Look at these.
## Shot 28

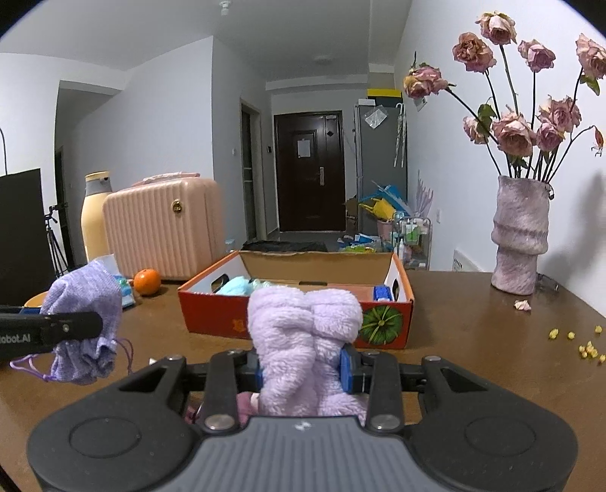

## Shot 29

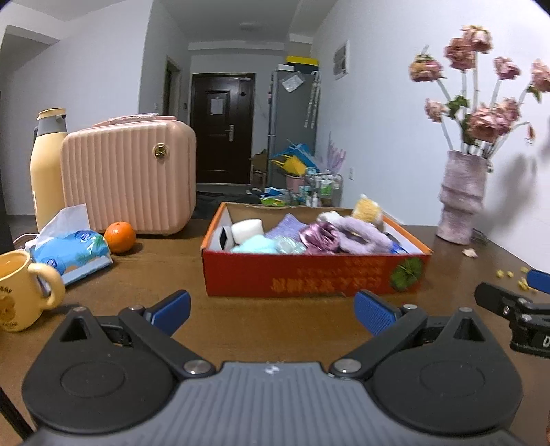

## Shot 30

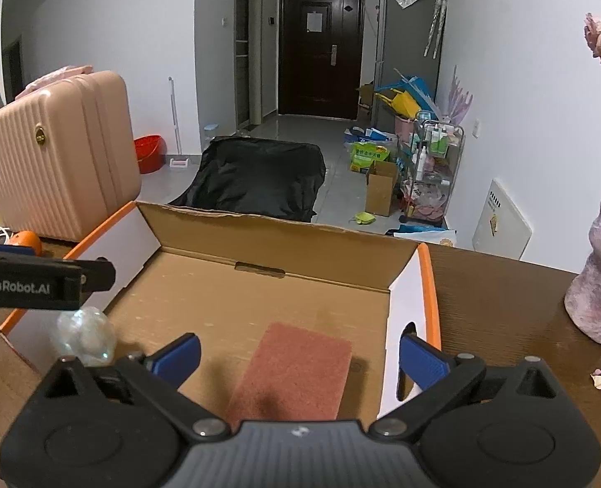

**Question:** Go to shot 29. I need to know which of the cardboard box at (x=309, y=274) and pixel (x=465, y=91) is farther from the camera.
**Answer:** pixel (x=465, y=91)

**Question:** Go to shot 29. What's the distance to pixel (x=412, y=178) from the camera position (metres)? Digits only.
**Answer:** 1.12

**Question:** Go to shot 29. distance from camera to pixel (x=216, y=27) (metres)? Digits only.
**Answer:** 3.01

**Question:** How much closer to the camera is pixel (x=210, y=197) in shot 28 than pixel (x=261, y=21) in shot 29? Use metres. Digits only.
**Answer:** 2.21

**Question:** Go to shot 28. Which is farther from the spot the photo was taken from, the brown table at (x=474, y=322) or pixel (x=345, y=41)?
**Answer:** pixel (x=345, y=41)

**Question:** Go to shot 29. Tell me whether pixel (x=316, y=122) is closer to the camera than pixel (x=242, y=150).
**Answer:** yep

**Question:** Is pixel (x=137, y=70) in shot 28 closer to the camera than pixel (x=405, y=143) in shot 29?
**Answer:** nope

